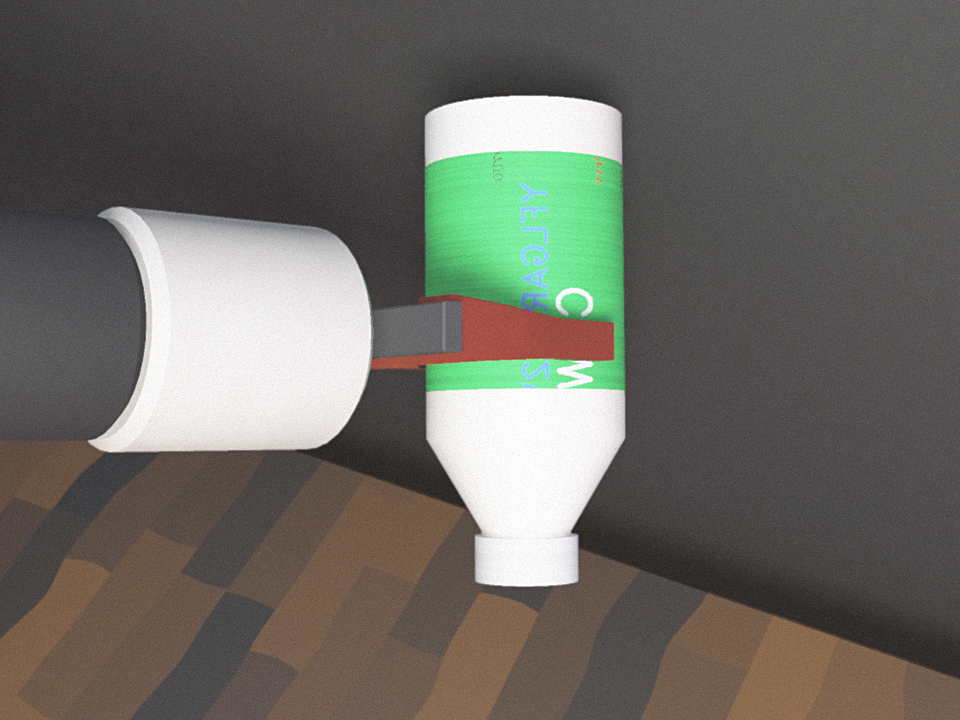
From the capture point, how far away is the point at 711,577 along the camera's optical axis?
2.242ft

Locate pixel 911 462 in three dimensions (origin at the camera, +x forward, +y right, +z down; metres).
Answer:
(0.533, 0.159, 0.038)

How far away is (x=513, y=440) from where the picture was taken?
39.6 cm

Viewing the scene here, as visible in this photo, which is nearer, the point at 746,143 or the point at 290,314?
the point at 290,314

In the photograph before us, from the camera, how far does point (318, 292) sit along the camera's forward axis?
346mm

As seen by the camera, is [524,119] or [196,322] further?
[524,119]

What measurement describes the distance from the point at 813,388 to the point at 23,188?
1.406 ft

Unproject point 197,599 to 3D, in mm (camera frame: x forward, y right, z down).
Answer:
(640, -125, 106)

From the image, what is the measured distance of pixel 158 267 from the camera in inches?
12.65

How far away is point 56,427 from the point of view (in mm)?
318

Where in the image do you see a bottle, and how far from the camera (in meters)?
(544,254), 0.398 meters

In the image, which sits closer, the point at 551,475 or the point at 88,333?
the point at 88,333

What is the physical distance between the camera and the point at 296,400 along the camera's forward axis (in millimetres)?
345

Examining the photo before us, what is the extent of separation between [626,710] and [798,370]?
0.145 metres

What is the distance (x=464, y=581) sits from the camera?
61.0 centimetres

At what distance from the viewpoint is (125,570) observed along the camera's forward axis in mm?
662

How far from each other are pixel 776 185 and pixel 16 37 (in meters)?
0.354

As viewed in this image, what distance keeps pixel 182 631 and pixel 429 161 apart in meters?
0.298
